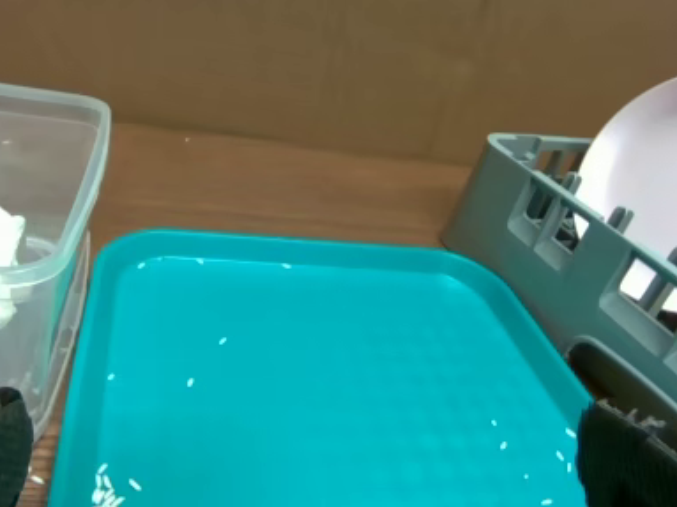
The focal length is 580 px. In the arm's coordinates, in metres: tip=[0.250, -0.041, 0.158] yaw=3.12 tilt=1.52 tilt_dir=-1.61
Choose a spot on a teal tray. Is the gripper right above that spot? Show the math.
Teal tray: pixel (327, 389)
Spot straight below the gripper: below the image
Offset right in the image ≈ 0.051 m
Offset up in the image ≈ 0.172 m
Image right, in the arm's axes = (cos(yaw), sin(yaw)) = (cos(3.12), sin(3.12)) = (-1.000, 0.022)
Image up, in the arm's axes = (-sin(yaw), cos(yaw)) = (-0.022, -1.000)
Move = offset right · image right + offset up · image up = 0.051 · (-1.000, 0.022) + 0.172 · (-0.022, -1.000) = (-0.055, -0.171) m
Goal = tip + move = (0.250, -0.041) + (-0.055, -0.171) = (0.195, -0.212) m
Distance to move = √((-0.055)² + (-0.171)²) = 0.180 m
Lined up (within 0.02 m)? 0.180 ≥ 0.02, so no
